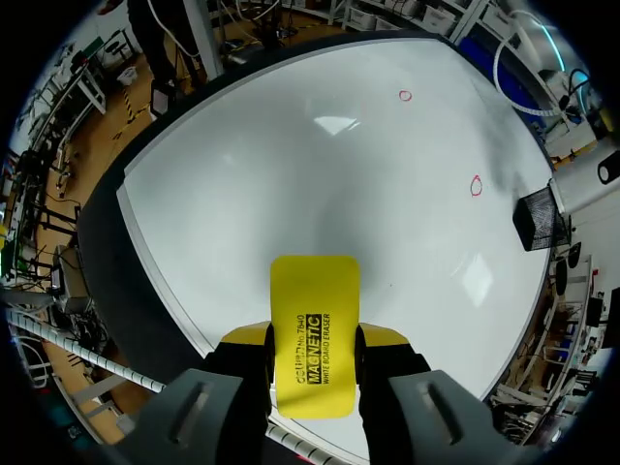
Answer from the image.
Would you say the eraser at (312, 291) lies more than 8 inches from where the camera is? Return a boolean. false
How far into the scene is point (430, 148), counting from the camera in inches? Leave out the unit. 8.1
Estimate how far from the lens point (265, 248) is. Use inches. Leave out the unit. 6.7
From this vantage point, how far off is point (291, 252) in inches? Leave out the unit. 6.7
